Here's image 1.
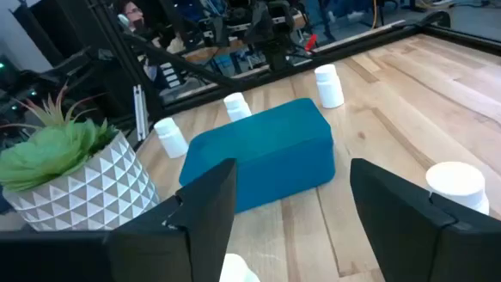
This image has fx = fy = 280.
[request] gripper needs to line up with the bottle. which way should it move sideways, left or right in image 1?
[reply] left
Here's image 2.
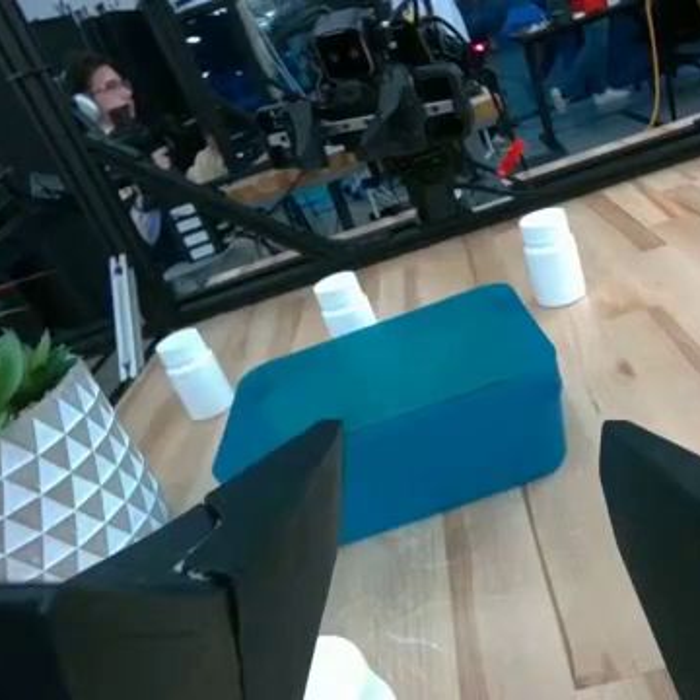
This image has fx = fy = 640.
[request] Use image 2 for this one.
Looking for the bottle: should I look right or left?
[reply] left
